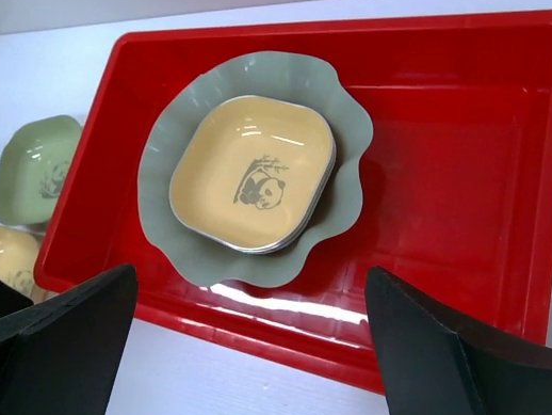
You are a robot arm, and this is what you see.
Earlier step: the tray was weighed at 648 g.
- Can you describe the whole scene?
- A shiny red tray rests on a white surface, holding a wavy-edged grey-green dish with a panda-printed yellow dish inside it. A green dish and another yellow one sit outside the tray on the left. Two dark gripper fingers reach in from the bottom of the view.
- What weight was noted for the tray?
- The tray's noted weight was 648 g.
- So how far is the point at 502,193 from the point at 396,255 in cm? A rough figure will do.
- roughly 10 centimetres
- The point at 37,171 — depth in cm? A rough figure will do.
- roughly 56 centimetres
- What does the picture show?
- It shows a yellow dish with a panda design sitting in a wavy-edged grey-green dish on a red tray.
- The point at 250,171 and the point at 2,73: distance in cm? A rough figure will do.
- roughly 53 centimetres
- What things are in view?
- A red tray, a grey-green wavy-edged dish, yellow dishes, a small green dish and two dark gripper fingers are in view.
